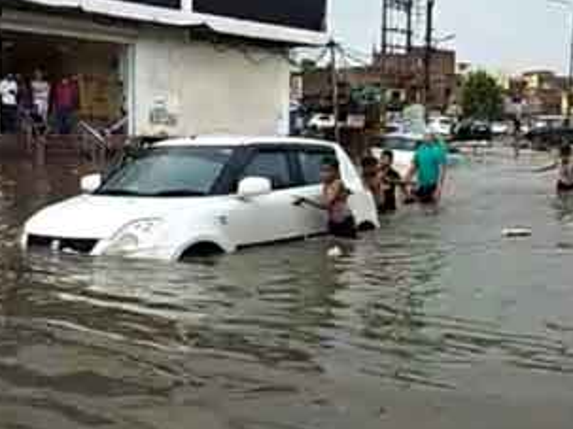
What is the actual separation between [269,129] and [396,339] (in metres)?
33.3

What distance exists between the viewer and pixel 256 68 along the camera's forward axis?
39.2 m

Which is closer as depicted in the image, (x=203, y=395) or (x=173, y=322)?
(x=203, y=395)

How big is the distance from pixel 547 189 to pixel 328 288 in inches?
611

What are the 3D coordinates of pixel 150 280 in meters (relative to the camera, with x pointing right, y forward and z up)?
(-1.07, 8.75, -0.52)

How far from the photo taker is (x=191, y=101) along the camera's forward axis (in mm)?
36236

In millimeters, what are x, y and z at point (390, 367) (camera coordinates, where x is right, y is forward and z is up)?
(588, 6312, -867)

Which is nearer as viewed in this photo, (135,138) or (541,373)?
(541,373)

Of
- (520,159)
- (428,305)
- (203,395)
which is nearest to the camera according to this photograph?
(203,395)

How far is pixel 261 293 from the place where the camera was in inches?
340

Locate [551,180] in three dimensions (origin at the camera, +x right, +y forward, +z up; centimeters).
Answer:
(652, 2744, 84)

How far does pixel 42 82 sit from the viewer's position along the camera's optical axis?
29894 mm

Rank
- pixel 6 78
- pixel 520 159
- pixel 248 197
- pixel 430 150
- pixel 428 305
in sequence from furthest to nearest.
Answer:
pixel 520 159, pixel 6 78, pixel 430 150, pixel 248 197, pixel 428 305

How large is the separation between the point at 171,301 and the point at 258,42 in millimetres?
31482

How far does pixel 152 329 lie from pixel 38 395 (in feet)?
5.43

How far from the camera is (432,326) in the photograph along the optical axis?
766 cm

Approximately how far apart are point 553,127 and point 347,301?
54.4m

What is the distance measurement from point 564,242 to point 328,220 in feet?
10.3

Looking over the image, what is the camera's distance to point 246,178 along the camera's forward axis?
35.4ft

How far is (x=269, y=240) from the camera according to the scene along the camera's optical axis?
11174 mm

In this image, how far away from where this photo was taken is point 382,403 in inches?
218

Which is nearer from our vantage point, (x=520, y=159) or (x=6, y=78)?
(x=6, y=78)

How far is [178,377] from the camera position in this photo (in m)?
5.97
